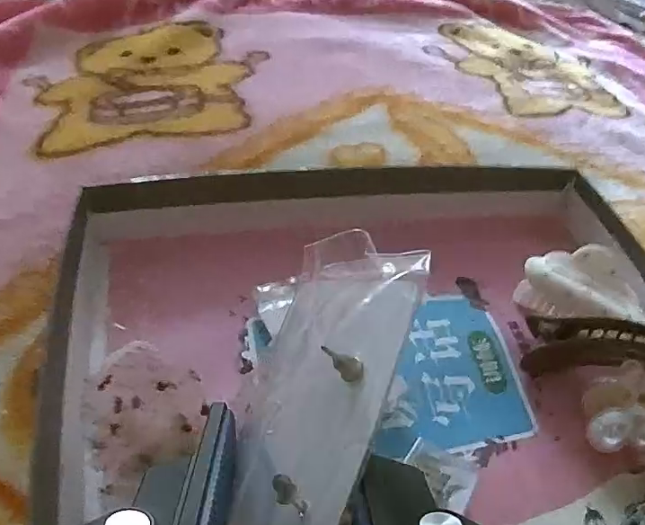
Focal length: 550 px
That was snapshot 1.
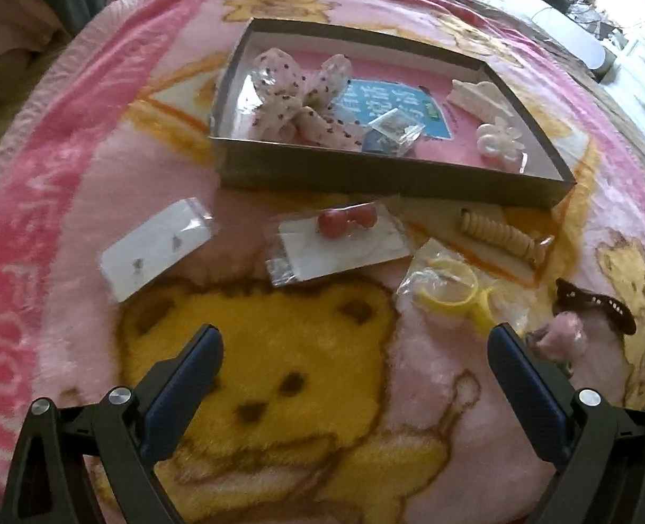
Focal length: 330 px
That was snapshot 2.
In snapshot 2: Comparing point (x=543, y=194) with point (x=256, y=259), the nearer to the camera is point (x=256, y=259).
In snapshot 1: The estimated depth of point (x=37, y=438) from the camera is 16.3 cm.
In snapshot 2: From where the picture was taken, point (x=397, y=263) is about 19.0 cm away.
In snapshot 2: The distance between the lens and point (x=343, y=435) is 13.7 cm.
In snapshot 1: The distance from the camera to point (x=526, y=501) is 20.5 cm.
